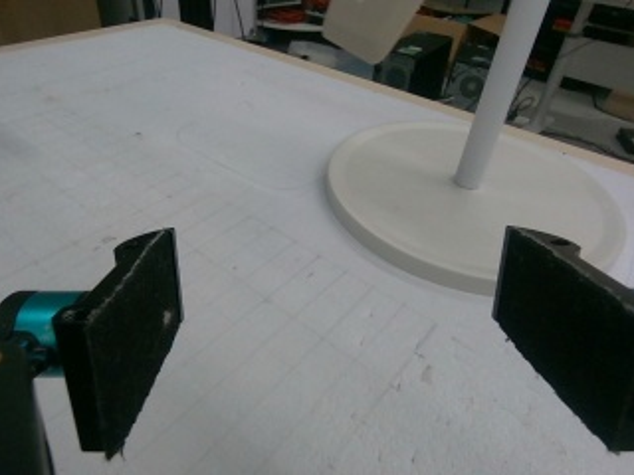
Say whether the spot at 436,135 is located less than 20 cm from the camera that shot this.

no

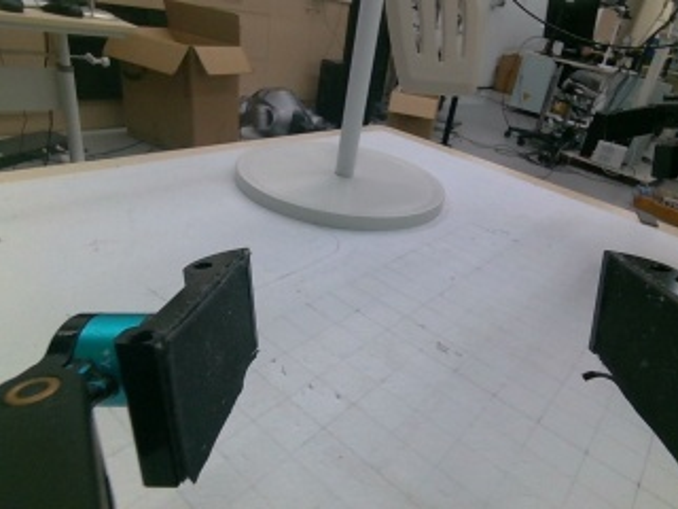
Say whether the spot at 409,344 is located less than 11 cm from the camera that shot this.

no

